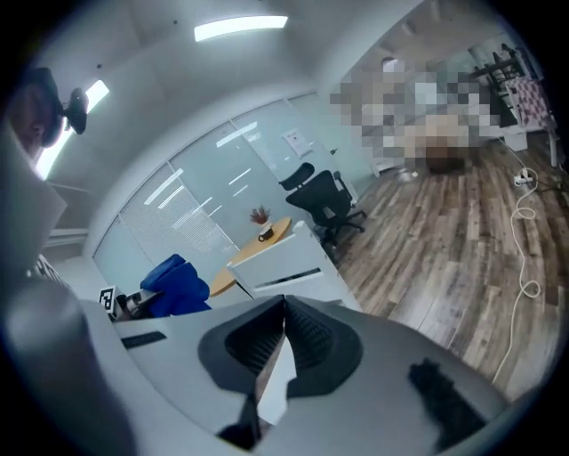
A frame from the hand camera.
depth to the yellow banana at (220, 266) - Not in the image
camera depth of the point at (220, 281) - 0.86 meters
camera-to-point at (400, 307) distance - 0.60 meters
